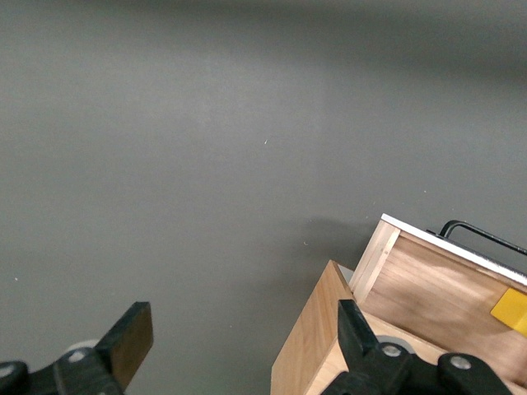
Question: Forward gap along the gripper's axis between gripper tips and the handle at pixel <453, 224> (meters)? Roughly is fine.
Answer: 0.27 m

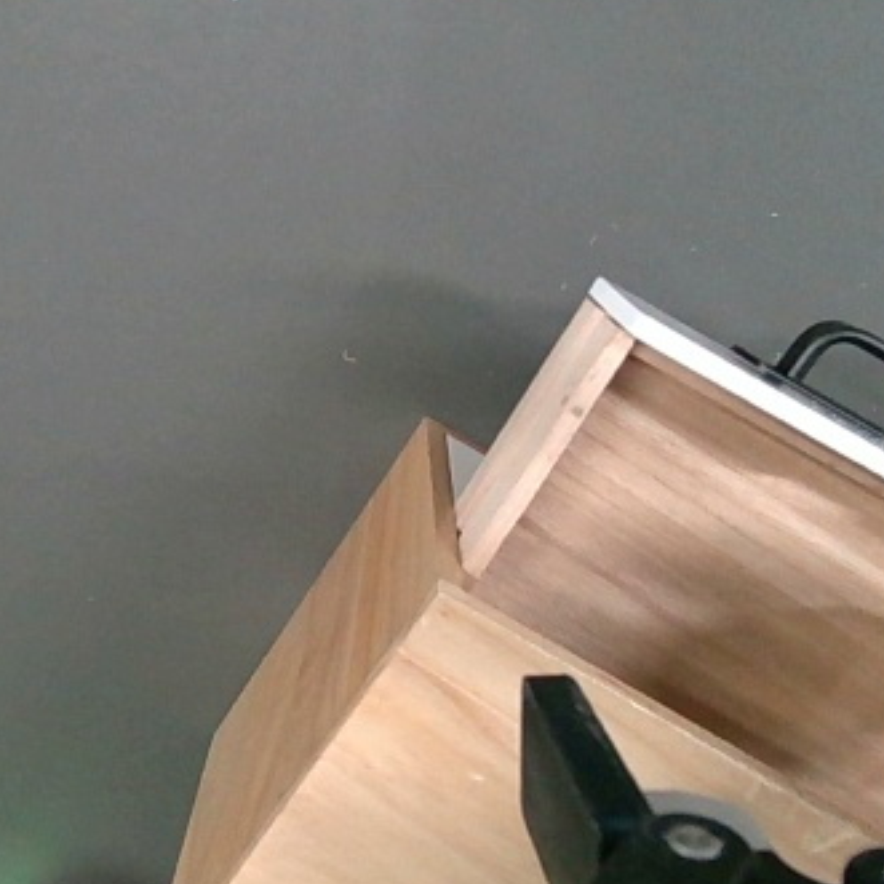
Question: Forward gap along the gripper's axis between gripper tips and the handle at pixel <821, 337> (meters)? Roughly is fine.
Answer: 0.25 m

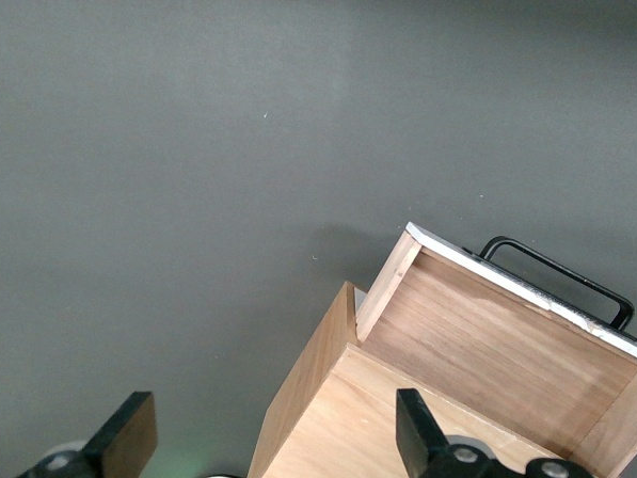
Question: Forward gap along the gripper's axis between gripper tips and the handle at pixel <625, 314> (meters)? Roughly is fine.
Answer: 0.26 m

